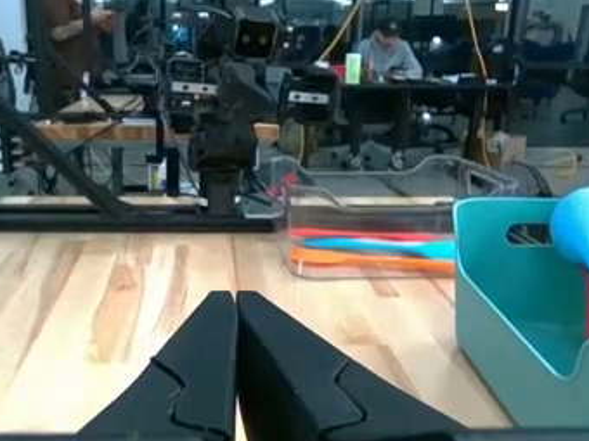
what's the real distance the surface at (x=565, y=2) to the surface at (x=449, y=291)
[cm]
approx 471.6 cm

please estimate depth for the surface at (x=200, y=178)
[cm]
I'd say 75.7 cm.

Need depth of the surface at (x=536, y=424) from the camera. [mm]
About 372 mm from the camera.

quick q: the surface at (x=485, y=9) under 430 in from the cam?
yes

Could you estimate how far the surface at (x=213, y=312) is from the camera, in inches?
I'd estimate 3.7 in.

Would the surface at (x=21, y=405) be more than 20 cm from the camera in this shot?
yes

